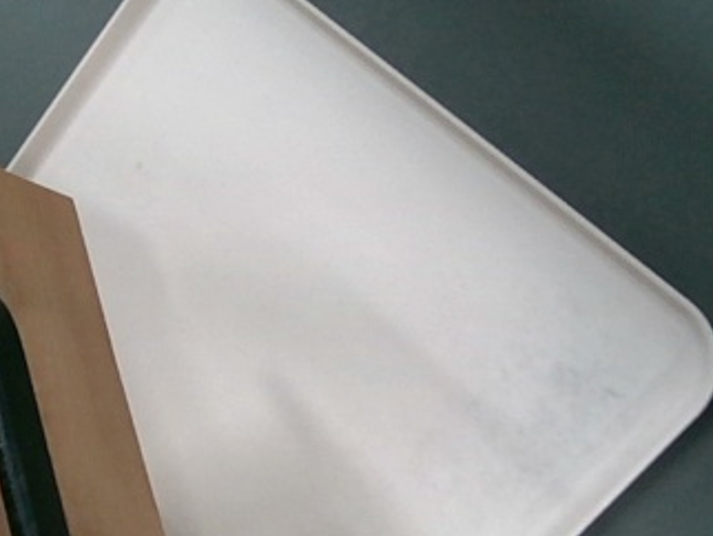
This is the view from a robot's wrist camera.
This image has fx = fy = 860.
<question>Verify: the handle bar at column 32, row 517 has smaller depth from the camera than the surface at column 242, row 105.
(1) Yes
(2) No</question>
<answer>1</answer>
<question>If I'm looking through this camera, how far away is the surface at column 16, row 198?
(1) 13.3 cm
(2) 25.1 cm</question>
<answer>2</answer>
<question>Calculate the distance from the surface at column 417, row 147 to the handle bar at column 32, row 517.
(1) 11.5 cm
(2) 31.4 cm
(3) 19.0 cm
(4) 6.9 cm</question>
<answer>2</answer>
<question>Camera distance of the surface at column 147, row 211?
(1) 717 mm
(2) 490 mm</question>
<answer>2</answer>
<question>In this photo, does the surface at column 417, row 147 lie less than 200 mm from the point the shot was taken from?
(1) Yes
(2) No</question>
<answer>2</answer>
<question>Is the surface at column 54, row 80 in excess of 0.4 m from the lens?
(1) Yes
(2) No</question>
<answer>1</answer>
